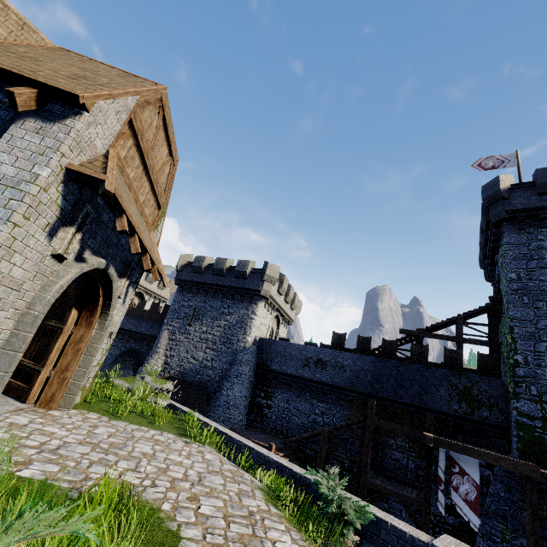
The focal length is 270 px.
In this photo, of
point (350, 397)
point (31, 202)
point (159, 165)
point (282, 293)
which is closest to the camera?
point (31, 202)

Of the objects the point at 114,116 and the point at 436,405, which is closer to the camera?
the point at 114,116

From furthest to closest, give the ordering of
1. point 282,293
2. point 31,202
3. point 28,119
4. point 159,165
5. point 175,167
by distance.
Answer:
point 282,293, point 175,167, point 159,165, point 28,119, point 31,202

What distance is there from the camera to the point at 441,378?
58.5ft

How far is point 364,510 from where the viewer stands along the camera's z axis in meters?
5.49

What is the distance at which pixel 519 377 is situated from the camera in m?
14.6

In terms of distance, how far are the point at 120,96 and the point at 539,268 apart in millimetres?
21837

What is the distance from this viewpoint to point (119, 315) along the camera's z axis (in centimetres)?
963

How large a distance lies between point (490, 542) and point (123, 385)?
17.9 metres

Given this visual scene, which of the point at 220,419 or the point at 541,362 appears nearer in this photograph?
the point at 541,362

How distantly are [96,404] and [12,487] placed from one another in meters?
6.03

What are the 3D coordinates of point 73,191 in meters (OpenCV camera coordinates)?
(-3.98, -1.63, 5.46)

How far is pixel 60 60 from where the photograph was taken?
6.54m

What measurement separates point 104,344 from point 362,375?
17108 mm

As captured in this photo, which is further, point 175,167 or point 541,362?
point 541,362

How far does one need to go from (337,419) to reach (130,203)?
65.0ft

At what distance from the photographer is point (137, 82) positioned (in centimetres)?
732

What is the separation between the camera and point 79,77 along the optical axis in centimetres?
594

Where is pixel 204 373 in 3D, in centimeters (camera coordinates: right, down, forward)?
(-601, 877, 2388)

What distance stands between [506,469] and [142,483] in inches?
658

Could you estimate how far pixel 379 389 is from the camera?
19156 mm

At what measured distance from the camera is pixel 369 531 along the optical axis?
6270 mm

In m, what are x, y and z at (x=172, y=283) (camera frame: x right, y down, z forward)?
(-15.44, 1.50, 41.69)
